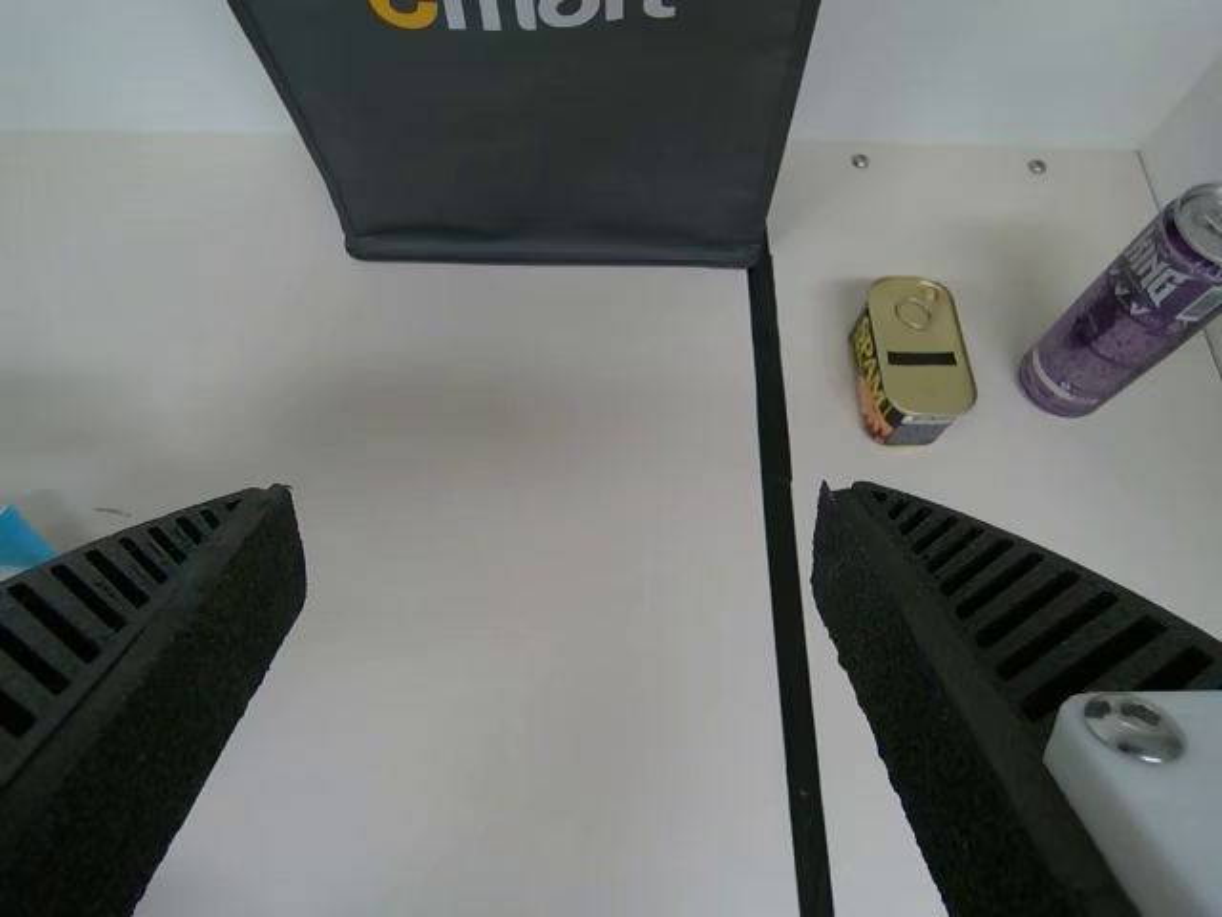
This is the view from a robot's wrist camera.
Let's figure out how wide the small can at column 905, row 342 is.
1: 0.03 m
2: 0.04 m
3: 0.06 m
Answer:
3
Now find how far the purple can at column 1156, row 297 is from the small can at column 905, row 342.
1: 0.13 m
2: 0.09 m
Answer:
1
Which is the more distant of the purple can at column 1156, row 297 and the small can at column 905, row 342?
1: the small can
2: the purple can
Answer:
1
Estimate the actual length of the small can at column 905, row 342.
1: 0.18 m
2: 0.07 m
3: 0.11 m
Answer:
3
